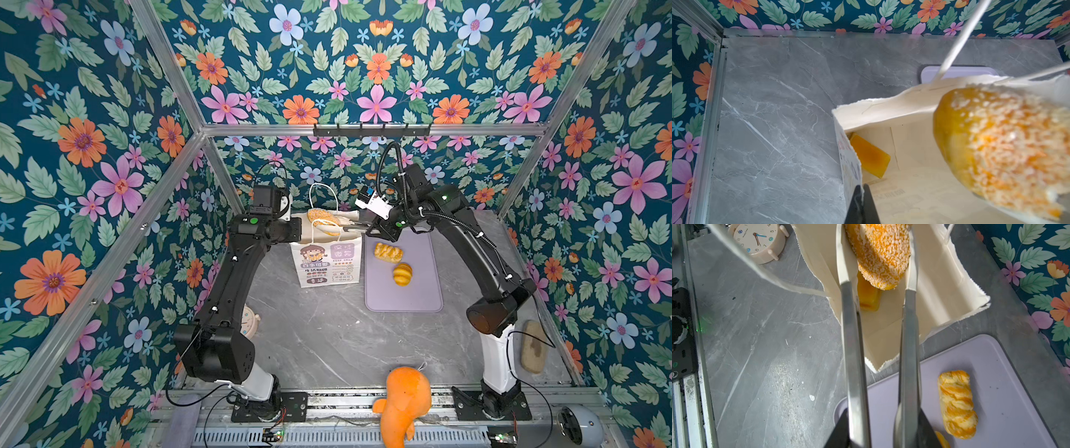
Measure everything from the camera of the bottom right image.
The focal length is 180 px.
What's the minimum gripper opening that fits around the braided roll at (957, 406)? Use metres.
~0.059 m

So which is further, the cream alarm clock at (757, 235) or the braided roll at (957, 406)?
the cream alarm clock

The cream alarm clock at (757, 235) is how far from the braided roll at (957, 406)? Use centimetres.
~57.3 cm

